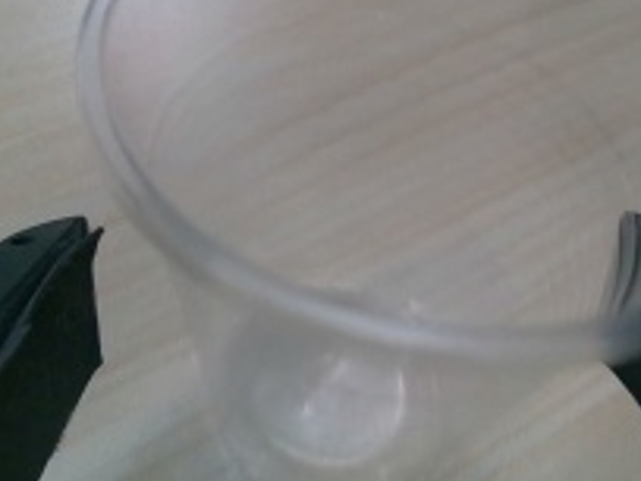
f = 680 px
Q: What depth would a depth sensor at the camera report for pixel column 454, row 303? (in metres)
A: 0.163
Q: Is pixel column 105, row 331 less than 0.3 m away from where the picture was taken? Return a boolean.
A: True
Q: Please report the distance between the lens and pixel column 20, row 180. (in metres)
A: 0.168
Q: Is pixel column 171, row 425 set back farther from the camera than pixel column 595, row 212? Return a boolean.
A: False
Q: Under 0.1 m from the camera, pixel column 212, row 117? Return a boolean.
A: False
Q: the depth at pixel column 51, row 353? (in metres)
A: 0.079
